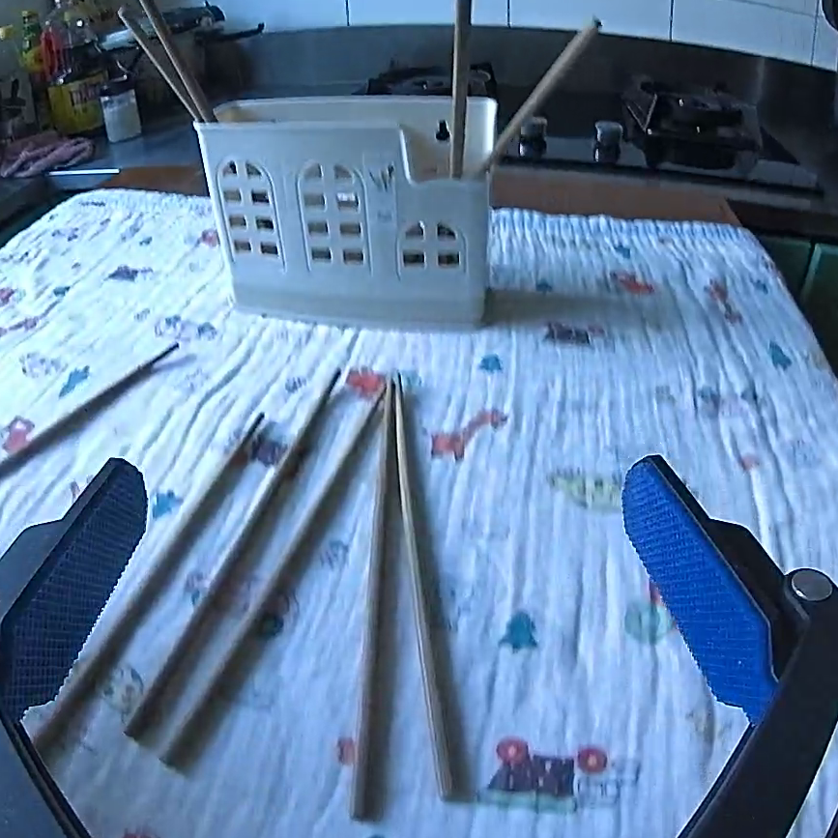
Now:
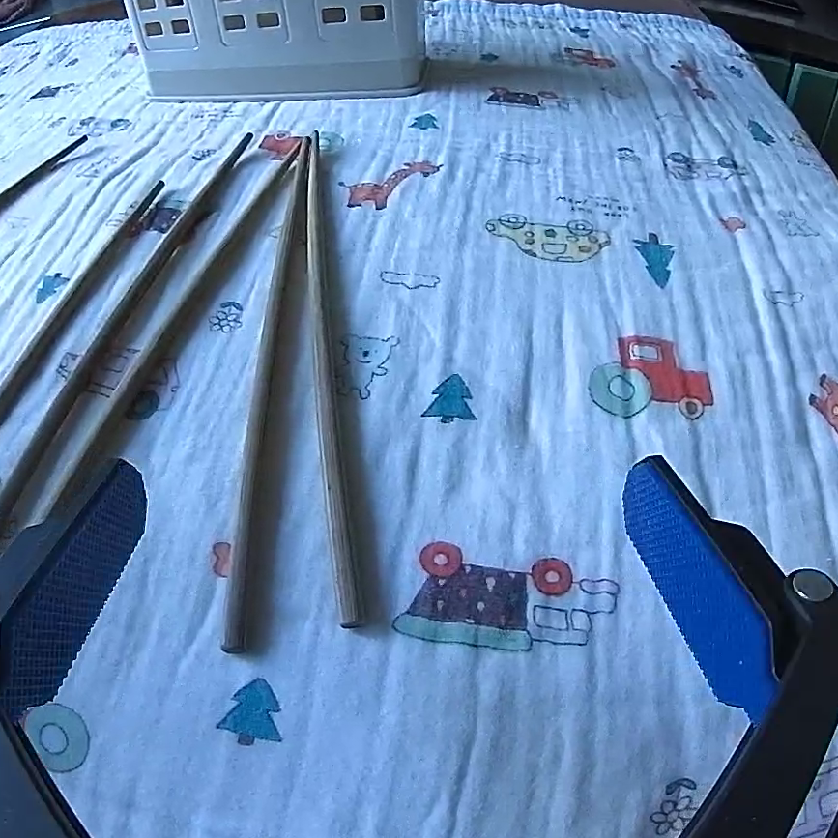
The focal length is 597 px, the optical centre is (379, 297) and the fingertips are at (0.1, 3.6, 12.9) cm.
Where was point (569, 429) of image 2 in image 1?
[608, 653]
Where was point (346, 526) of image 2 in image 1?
[442, 725]
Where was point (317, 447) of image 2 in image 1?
[418, 666]
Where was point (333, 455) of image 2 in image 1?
[431, 673]
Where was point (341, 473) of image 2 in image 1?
[437, 686]
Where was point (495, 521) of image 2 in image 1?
[552, 722]
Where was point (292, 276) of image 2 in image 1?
[390, 523]
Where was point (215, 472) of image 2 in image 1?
[336, 684]
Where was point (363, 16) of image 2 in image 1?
[440, 262]
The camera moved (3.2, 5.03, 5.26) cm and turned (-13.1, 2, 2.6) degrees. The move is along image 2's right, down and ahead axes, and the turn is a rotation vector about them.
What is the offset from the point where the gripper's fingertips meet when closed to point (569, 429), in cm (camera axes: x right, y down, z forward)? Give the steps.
Match in image 1: (608, 653)
Lens distortion: too large to triangulate
Estimated depth ≈ 17.4 cm
Right of the camera ≈ 5.9 cm
Down from the camera ≈ 4.1 cm
Offset = (right, down, depth) − fingertips = (5.9, 4.1, 17.4) − (0.1, 3.6, 12.9) = (5.8, 0.5, 4.5) cm
Would closing now pinch that exact spot? no
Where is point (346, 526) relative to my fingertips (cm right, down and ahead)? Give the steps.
Match in image 1: (442, 725)
Lens distortion: too large to triangulate
Estimated depth ≈ 15.5 cm
Right of the camera ≈ -0.9 cm
Down from the camera ≈ 6.3 cm
Offset = (right, down, depth) − fingertips = (-0.9, 6.3, 15.5) − (0.1, 3.6, 12.9) = (-1.0, 2.7, 2.6) cm
Would closing now pinch that exact spot? no
